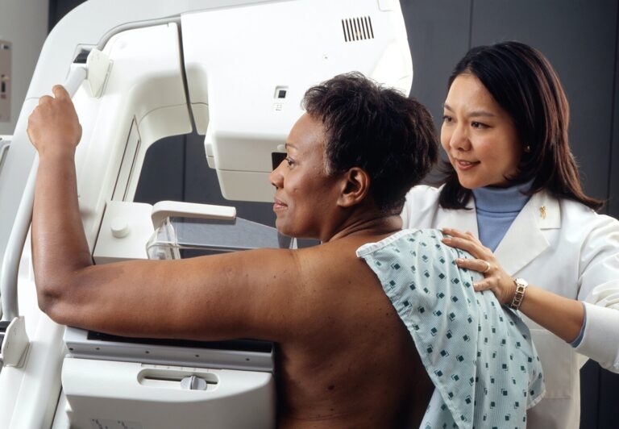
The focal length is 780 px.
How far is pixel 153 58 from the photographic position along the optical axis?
5.44ft

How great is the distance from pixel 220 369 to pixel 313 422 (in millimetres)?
169

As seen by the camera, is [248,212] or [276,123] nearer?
[276,123]

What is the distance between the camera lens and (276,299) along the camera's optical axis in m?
1.12

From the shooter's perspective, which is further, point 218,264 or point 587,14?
point 587,14

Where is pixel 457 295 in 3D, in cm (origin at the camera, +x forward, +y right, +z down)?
(116, 22, 12)

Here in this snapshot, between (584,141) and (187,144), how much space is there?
158 centimetres

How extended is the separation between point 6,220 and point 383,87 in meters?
0.83

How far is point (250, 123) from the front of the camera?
1.54 meters

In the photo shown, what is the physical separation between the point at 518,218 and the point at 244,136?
0.60m

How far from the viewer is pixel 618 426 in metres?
3.13

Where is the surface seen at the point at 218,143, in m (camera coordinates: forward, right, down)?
(1.56, -0.18, -0.14)

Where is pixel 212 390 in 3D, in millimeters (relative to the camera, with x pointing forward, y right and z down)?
(1215, -150, 273)

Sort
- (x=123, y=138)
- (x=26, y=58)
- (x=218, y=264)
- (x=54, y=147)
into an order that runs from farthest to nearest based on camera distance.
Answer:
(x=26, y=58) > (x=123, y=138) > (x=54, y=147) > (x=218, y=264)

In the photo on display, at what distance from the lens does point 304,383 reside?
1.19 m

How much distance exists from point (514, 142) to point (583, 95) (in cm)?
165

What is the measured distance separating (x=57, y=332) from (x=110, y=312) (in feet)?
0.91

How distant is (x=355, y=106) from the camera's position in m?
1.22

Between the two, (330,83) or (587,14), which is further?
(587,14)

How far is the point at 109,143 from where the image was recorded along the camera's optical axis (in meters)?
1.57

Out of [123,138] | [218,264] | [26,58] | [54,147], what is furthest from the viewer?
[26,58]

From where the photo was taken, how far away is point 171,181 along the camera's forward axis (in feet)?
10.4

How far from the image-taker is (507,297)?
1.31 metres
